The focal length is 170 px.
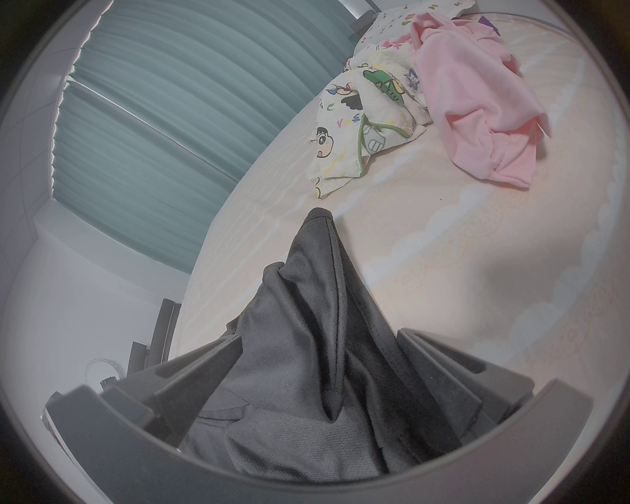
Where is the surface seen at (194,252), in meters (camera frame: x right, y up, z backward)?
(-1.585, 0.001, -1.972)

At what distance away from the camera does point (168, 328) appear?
1.548m

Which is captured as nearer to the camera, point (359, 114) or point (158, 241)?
point (359, 114)

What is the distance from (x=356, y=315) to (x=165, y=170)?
6.385 feet

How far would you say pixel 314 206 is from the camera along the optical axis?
0.665ft

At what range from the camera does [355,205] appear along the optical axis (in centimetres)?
15.3

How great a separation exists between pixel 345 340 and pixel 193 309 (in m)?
0.590

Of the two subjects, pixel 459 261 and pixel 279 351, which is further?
pixel 279 351

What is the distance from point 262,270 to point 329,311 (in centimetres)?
15.2

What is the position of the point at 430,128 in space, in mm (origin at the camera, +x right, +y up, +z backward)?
(112, 120, -122)

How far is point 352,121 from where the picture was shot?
14.7 cm

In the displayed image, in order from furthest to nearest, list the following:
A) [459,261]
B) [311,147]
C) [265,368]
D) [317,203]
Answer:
[311,147]
[317,203]
[265,368]
[459,261]

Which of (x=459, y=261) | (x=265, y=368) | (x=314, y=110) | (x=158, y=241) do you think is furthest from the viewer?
(x=158, y=241)

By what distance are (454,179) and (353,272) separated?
99 millimetres

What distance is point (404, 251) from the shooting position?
4.05 inches

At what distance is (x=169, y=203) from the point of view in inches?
55.84

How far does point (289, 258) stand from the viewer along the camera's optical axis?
0.508ft

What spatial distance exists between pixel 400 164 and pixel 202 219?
6.690 feet

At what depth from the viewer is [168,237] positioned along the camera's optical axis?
1697 mm

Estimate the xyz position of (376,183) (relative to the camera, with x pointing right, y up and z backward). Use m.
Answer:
(0.058, 0.063, -0.146)

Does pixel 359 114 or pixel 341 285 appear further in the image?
pixel 359 114

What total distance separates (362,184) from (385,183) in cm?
2.7

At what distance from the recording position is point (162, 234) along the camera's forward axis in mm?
1642
